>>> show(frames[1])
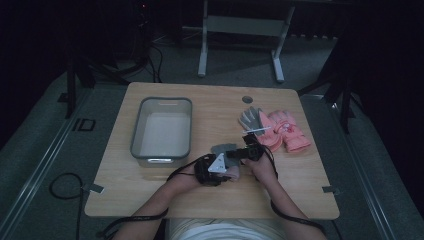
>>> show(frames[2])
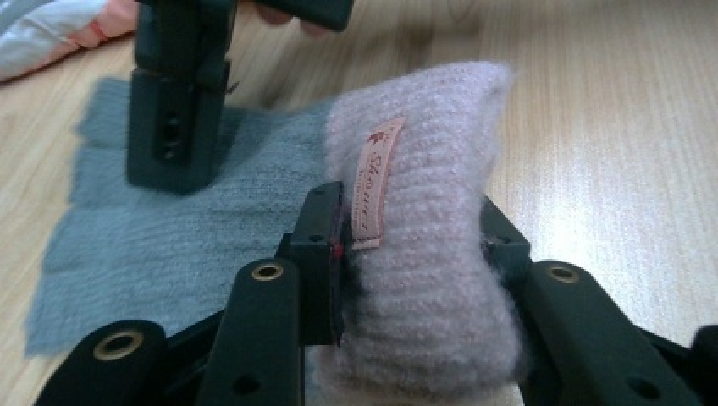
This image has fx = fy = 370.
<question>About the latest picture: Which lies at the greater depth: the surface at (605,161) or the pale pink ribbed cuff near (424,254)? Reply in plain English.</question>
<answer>Of the surface at (605,161) and the pale pink ribbed cuff near (424,254), the more distant from the viewpoint is the surface at (605,161).</answer>
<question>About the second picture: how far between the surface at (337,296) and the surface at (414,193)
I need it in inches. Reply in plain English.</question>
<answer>The distance of the surface at (337,296) from the surface at (414,193) is about 1 inch.</answer>
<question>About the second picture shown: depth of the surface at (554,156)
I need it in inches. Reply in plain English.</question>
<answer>The estimated depth of the surface at (554,156) from the camera is 5 inches.</answer>
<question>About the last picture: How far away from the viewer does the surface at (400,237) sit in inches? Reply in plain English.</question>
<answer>The surface at (400,237) appears at a camera distance of 3 inches.</answer>
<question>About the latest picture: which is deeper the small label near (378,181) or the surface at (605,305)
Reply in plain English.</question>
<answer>Of the small label near (378,181) and the surface at (605,305), the one farther from the camera is the small label near (378,181).</answer>
